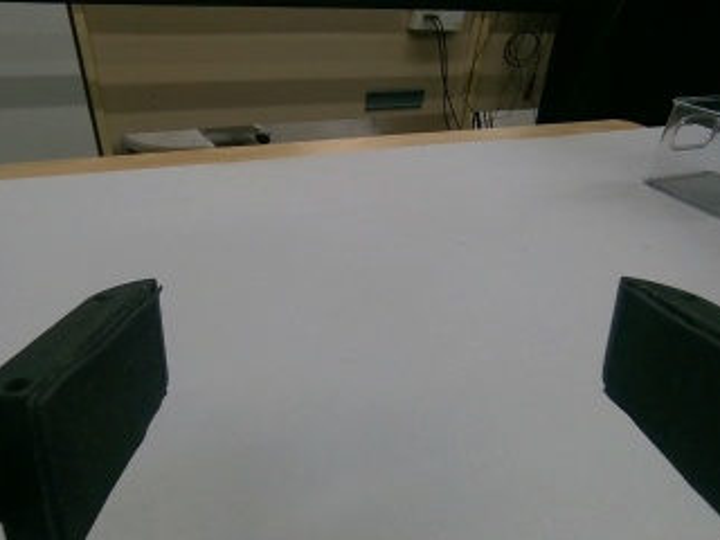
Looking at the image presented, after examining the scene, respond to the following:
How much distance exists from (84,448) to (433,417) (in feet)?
0.528

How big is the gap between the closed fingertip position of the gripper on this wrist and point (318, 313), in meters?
0.147

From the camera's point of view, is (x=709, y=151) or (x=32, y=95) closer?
(x=709, y=151)

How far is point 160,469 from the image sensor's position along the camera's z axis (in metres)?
0.175

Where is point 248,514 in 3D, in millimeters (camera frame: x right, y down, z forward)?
(-38, 83, 164)

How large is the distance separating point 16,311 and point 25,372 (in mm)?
222

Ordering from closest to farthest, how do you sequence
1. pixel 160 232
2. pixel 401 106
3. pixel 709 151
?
pixel 160 232 < pixel 709 151 < pixel 401 106

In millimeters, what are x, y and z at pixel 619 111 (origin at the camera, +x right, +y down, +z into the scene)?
(689, -422, 1334)

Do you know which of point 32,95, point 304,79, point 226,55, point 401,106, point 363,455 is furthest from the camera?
point 401,106

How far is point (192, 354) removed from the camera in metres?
0.224

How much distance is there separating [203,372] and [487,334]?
0.141 metres

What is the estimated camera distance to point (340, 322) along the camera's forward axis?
0.253m

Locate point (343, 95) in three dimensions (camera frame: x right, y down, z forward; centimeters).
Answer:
(-5.6, -55.0, 153.8)

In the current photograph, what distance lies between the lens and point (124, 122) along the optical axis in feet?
4.348

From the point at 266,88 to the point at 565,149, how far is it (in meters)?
1.115

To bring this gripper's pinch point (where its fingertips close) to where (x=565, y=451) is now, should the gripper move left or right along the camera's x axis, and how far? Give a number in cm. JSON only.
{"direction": "right", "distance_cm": 7.8}

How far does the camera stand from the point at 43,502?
5.8 cm

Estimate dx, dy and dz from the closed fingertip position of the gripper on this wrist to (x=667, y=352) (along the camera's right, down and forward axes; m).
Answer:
(0.048, 0.006, -0.030)

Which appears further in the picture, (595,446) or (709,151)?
(709,151)

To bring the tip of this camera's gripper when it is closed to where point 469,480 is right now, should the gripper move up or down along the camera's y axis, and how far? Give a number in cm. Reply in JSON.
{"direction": "down", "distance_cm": 7.0}

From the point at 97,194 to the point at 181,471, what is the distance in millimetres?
258

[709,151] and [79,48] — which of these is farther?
[79,48]

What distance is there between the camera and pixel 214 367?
0.717ft

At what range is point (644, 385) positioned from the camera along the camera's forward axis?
89mm

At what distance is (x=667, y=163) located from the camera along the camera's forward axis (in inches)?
16.95

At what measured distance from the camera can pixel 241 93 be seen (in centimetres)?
141.1

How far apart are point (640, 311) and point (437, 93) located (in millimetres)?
1691
